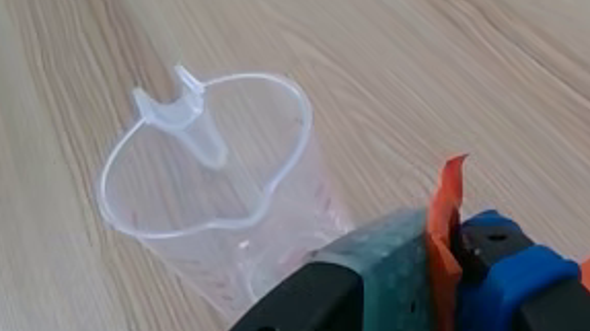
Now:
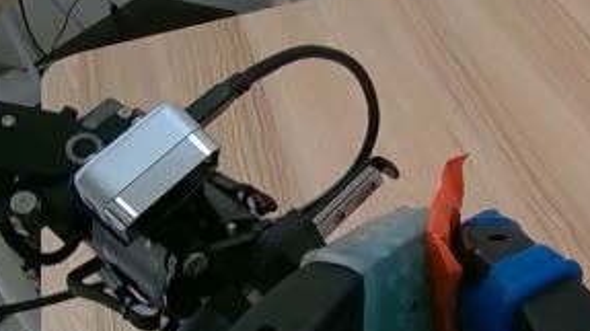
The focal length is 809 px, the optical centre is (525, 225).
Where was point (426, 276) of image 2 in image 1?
on the gripper
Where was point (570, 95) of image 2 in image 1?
out of view
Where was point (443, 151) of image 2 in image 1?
out of view
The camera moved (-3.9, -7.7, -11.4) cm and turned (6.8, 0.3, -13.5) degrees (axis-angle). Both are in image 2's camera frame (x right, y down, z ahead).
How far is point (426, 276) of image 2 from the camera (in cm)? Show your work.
In image 1: it moves with the camera, so can't triangulate
Depth by eye ≈ 11.8 cm
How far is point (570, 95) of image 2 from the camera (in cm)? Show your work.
In image 1: out of view, so can't triangulate
Depth by eye ≈ 74.0 cm
